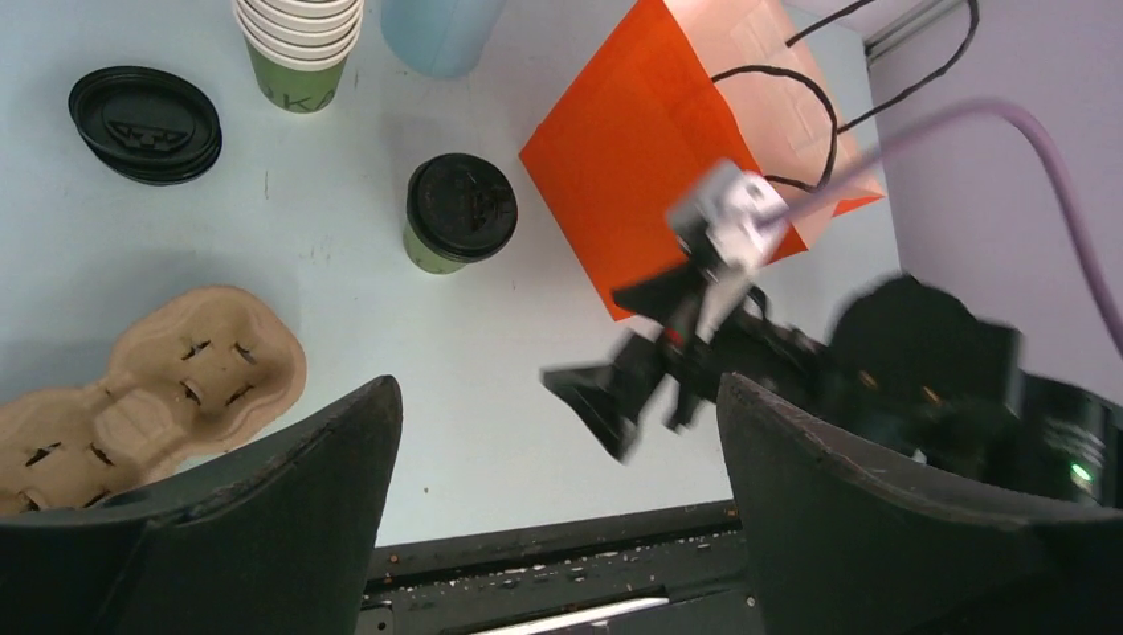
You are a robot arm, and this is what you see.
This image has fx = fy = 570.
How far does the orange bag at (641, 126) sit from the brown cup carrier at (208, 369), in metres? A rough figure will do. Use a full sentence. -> The segment joining the brown cup carrier at (208, 369) and the orange bag at (641, 126) has a length of 0.38 m.
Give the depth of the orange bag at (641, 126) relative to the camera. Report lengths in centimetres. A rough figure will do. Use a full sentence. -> The depth of the orange bag at (641, 126) is 45 cm.
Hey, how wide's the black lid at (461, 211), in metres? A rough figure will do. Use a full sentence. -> The breadth of the black lid at (461, 211) is about 0.09 m.
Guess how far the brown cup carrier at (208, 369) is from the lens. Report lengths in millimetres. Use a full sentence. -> The brown cup carrier at (208, 369) appears at a camera distance of 424 mm.
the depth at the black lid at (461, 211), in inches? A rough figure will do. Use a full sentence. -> Relative to the camera, the black lid at (461, 211) sits at a depth of 18 in.
